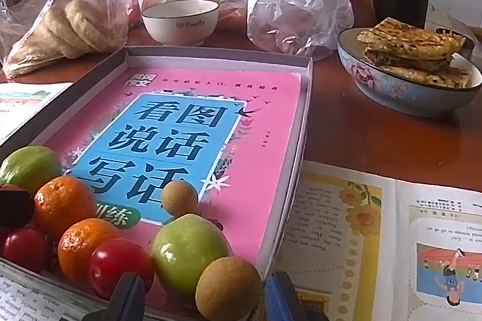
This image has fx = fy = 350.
Teleop here, how wide is the small kiwi at pixel (x=228, y=290) so I can set the jaws, in centimetres? Roughly 2.8 centimeters
What is the direct line distance between the white bowl at pixel (x=174, y=23) and the small kiwi at pixel (x=228, y=290), in centimetres? Roughly 40.6 centimeters
I want the one farther from the camera, the small kiwi at pixel (x=228, y=290) or the white bowl at pixel (x=174, y=23). The white bowl
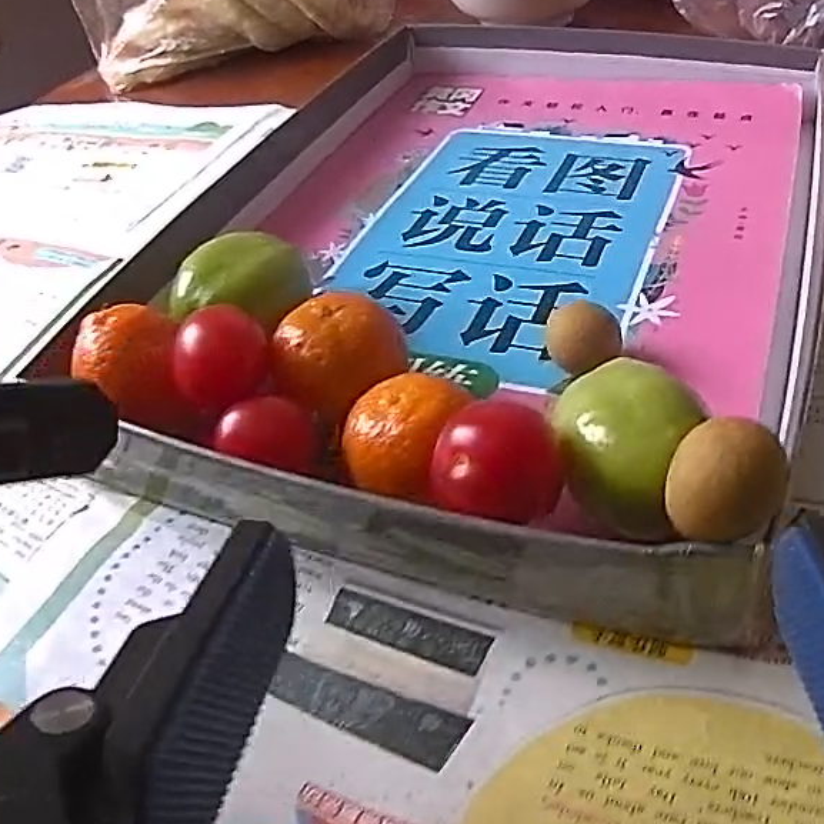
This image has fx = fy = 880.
Teleop here, how wide is the kiwi at pixel (x=730, y=467) so I can set the jaws, in centimetres? Roughly 2.5 centimeters
What is the direct line distance between the kiwi at pixel (x=730, y=467) and the round brown fruit at pixel (x=579, y=339), in centimetres? Roughly 9.4 centimeters
I want the one farther from the camera, the kiwi at pixel (x=730, y=467) or the round brown fruit at pixel (x=579, y=339). The round brown fruit
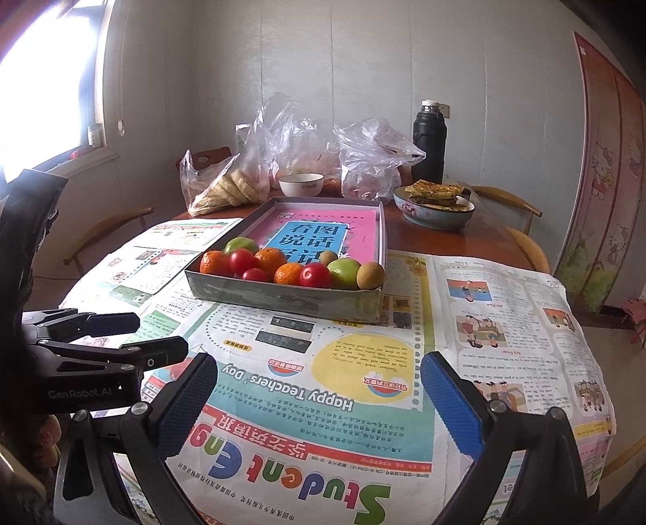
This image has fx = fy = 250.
Teleop here, how wide is the round brown fruit at pixel (x=371, y=274) so I can set the jaws, in centimetres? Roughly 2.6 centimeters
What is the direct line distance between the shallow grey box at pixel (x=359, y=307) and the round brown fruit at pixel (x=371, y=274), in centimetres? Roughly 3.4 centimeters
I want the one farther from the camera, the white bowl at pixel (x=299, y=185) or the shallow grey box at pixel (x=359, y=307). The white bowl
